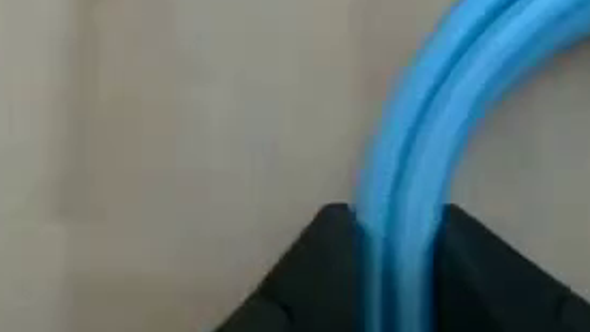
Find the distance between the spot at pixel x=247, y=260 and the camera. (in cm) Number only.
10.8
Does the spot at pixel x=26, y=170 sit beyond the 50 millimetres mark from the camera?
yes
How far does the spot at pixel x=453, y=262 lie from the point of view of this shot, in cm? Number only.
8.4
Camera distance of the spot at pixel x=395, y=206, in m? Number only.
0.093
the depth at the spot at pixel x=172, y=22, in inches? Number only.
4.5
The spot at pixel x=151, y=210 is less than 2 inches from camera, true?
no
